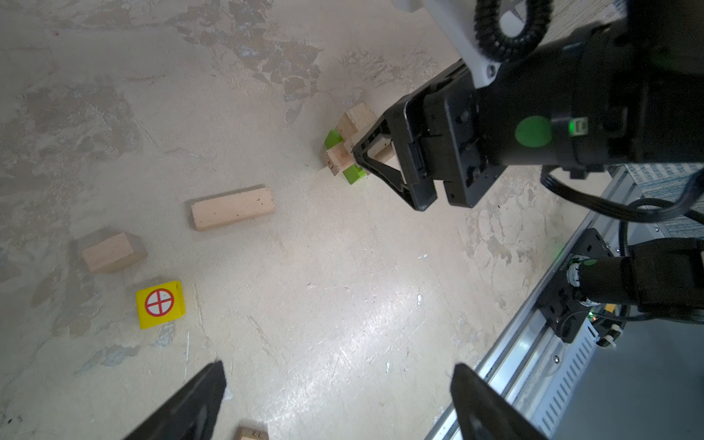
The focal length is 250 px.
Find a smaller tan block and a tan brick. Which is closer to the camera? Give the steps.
Smaller tan block: pixel (112, 252), depth ≈ 19.5 cm
Tan brick: pixel (232, 207), depth ≈ 24.4 cm
Comparison: 19.5 < 24.4
Closer: smaller tan block
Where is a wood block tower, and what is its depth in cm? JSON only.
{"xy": [345, 154], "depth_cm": 26.3}
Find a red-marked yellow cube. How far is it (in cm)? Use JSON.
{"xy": [160, 303], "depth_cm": 20.6}
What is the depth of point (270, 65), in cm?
30.6
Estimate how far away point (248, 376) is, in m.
0.232
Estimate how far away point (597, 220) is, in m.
0.451
